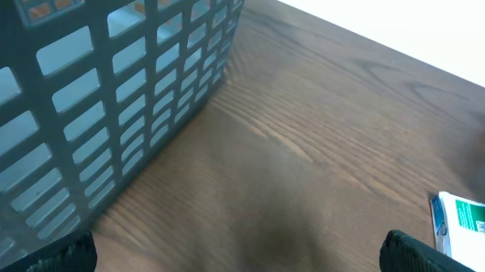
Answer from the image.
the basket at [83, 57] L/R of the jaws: left
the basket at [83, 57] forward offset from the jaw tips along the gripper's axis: 6.4 centimetres
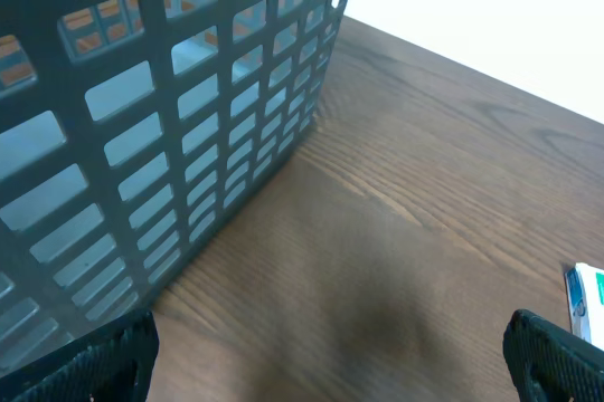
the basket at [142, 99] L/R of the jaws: left
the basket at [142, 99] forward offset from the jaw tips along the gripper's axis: 6.4 centimetres
